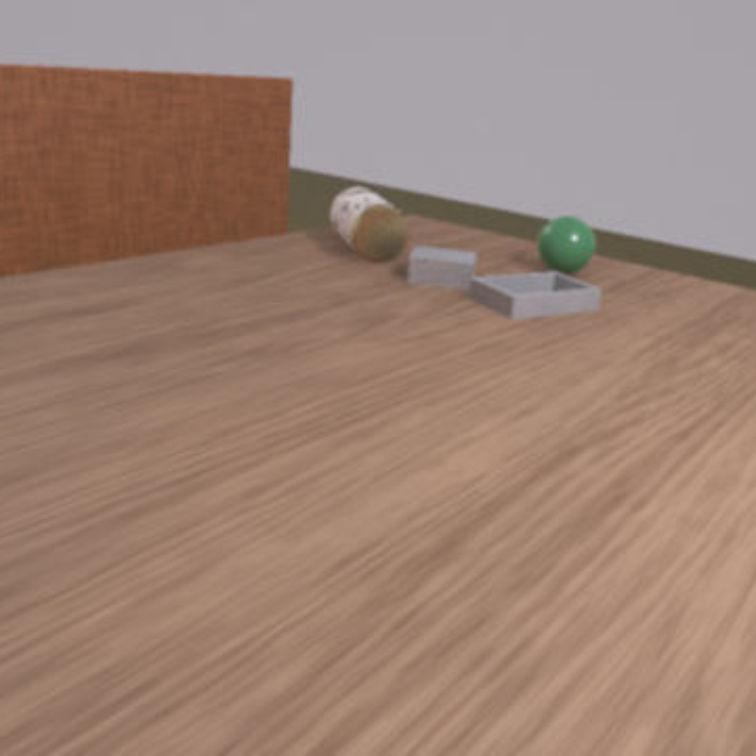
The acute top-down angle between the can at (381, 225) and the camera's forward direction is 16°.
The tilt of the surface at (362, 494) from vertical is 90°.
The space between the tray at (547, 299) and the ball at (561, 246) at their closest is 6.3 centimetres.
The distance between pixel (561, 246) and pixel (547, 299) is 16.5 centimetres.
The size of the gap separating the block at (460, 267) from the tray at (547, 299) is 2.9 centimetres.
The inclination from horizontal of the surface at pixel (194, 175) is 90°.
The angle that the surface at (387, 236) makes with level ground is 90°.
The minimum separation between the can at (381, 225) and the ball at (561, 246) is 15.1 centimetres.
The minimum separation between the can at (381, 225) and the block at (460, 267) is 2.9 centimetres.
